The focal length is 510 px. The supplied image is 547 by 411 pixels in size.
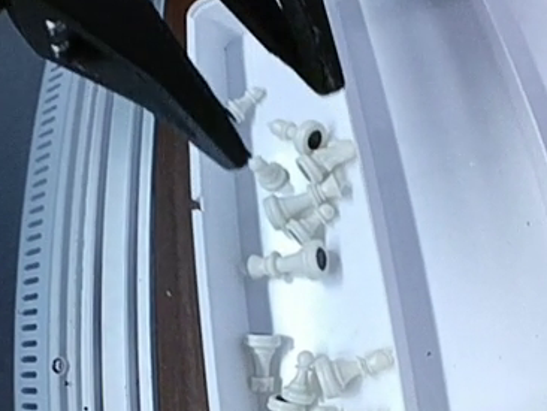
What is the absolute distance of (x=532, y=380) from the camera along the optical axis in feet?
0.626

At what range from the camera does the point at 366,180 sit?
0.795 feet

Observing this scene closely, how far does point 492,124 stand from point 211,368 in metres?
0.178

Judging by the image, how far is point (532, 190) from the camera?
0.218 meters

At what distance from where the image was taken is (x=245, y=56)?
1.029ft

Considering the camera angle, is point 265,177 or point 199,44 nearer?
point 265,177

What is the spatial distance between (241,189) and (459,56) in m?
0.141

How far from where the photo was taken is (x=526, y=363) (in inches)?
7.65

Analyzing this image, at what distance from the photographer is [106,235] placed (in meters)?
0.319

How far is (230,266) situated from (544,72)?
7.55 inches

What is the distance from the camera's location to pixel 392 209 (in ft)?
0.798

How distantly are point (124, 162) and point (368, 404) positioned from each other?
0.220 m

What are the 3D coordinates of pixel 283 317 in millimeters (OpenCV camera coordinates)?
(5, 56, 249)

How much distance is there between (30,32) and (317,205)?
16.1 centimetres

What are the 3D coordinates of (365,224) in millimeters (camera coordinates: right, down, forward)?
(45, 9, 247)

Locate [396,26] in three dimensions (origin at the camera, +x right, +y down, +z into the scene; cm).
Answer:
(7.0, -10.5, 27.7)

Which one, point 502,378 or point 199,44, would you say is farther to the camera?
point 199,44

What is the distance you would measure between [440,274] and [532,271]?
0.043 m

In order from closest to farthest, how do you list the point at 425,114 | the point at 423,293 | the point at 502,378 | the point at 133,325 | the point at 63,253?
1. the point at 502,378
2. the point at 423,293
3. the point at 425,114
4. the point at 133,325
5. the point at 63,253

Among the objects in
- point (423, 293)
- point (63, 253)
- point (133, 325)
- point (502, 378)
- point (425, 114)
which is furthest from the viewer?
point (63, 253)

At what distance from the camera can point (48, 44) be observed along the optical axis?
13.4 centimetres

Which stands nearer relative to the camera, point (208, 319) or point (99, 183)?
point (208, 319)

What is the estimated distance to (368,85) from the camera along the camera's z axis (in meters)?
0.271
